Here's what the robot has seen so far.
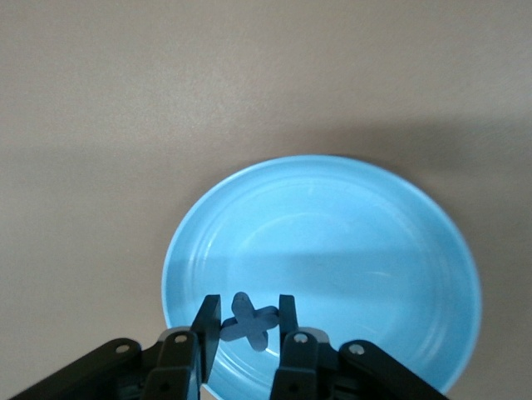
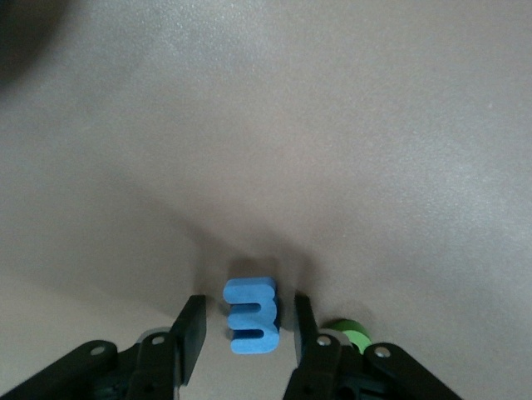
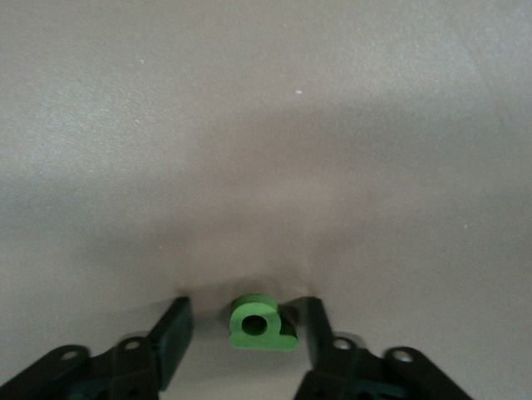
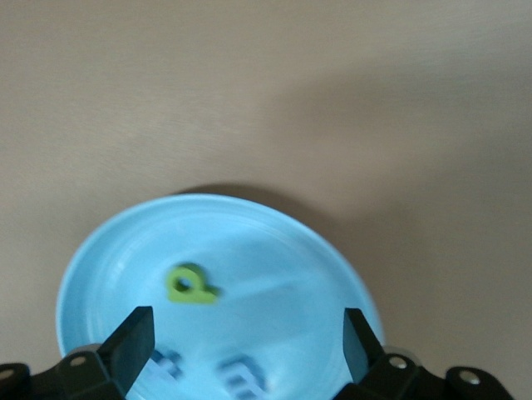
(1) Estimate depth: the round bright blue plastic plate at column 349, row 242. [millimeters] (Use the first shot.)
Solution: 213 mm
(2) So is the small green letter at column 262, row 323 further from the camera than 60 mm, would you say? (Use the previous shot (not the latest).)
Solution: yes
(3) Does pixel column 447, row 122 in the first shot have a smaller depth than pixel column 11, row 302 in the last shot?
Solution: yes
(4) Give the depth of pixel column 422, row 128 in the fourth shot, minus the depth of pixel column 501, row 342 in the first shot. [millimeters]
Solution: -41 mm
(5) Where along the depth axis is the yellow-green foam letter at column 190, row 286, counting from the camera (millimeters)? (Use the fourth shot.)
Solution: 207 mm
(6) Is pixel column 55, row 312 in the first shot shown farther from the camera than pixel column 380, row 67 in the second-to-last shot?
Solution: yes
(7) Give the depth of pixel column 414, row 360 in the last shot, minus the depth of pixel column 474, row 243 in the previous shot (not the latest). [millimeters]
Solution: -43 mm
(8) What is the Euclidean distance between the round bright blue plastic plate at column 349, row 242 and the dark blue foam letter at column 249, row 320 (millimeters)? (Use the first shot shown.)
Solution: 92 mm
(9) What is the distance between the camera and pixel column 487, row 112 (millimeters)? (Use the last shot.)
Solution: 172 mm
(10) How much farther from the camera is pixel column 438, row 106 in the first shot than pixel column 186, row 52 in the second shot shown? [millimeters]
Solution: 60 mm
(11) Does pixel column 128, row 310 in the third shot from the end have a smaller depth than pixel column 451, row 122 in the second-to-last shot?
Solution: no
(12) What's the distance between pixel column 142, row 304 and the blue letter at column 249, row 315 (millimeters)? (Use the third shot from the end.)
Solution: 55 mm
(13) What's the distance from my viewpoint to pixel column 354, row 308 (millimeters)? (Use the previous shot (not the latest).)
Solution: 155 mm
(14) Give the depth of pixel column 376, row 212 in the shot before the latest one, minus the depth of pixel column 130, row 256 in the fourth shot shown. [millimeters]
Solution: -61 mm
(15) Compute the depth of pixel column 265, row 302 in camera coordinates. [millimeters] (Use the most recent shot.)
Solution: 207 mm
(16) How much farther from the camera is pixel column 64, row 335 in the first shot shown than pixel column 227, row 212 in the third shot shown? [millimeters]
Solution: 130 mm
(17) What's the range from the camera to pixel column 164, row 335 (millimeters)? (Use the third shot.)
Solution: 123 mm
